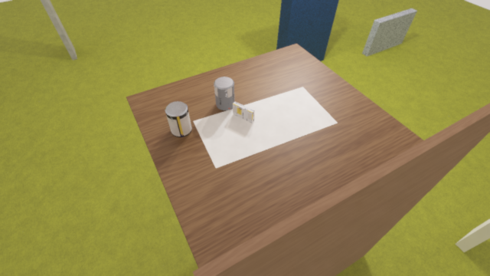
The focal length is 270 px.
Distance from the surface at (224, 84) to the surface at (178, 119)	8.6 inches
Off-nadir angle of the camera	41°
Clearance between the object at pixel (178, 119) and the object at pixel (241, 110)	6.5 inches
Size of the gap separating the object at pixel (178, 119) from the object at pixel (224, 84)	5.2 inches
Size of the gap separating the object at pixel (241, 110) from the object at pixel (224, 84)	0.8 inches
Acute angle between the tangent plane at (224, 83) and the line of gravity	90°
